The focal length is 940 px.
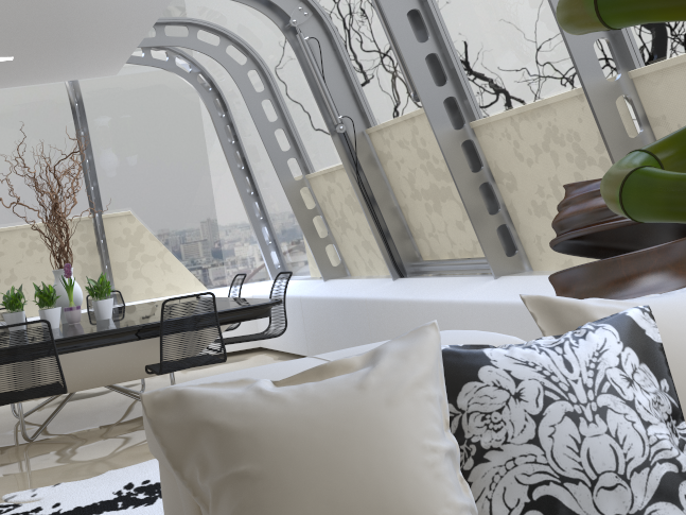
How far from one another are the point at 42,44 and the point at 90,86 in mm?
2625

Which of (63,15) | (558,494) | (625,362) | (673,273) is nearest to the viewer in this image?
(558,494)

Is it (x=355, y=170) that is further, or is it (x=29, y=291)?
(x=29, y=291)

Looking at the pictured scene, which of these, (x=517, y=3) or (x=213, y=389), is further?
(x=517, y=3)

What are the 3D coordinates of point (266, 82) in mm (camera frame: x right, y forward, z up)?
(-709, 8719, 1628)

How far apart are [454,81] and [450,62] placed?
125 mm

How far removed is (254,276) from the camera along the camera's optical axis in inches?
425

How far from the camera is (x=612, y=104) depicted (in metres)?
4.53

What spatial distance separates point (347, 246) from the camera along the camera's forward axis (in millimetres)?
8694

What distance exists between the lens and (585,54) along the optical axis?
448 centimetres

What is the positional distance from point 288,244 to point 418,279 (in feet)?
11.3

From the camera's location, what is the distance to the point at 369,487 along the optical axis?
1612mm

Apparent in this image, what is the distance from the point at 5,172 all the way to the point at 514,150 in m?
6.31

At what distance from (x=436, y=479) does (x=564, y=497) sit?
0.26 m

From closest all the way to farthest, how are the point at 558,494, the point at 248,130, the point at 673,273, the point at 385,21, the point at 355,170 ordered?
the point at 558,494 < the point at 673,273 < the point at 385,21 < the point at 355,170 < the point at 248,130

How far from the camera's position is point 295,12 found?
7110 mm

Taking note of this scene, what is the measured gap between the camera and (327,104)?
7158mm

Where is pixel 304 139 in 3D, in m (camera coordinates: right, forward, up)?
(-0.35, 8.63, 1.08)

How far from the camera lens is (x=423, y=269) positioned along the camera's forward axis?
23.9ft

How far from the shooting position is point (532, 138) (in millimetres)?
5440

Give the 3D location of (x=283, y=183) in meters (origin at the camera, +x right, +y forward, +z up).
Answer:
(-0.55, 8.75, 0.69)

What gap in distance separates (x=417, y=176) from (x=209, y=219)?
414cm

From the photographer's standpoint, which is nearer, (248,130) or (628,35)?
(628,35)
